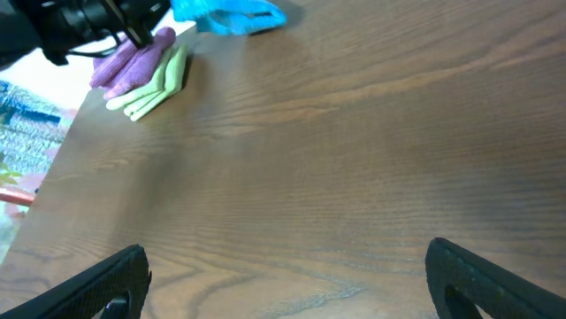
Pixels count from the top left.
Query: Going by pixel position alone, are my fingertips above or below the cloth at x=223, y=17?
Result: below
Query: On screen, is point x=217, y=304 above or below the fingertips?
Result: below
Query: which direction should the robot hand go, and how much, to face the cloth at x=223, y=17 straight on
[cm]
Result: left 8.3, up 8.5
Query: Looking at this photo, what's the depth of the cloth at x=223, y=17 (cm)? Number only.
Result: 40.2
